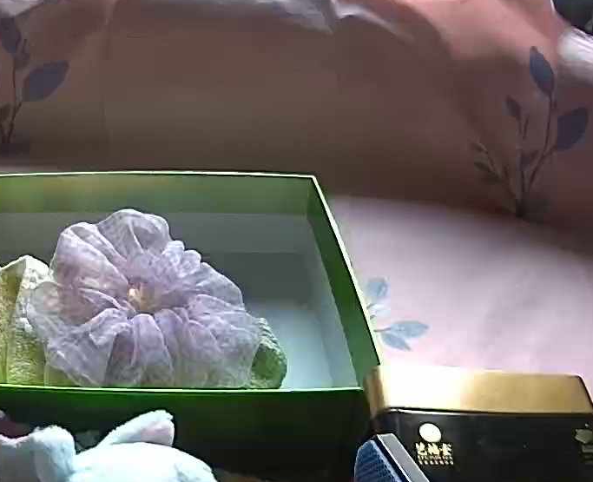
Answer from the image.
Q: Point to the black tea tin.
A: <508, 479>
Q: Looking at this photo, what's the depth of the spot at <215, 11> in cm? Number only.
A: 54.0
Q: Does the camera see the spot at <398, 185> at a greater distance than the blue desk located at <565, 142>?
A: Not visible.
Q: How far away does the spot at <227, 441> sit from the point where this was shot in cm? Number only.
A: 25.0
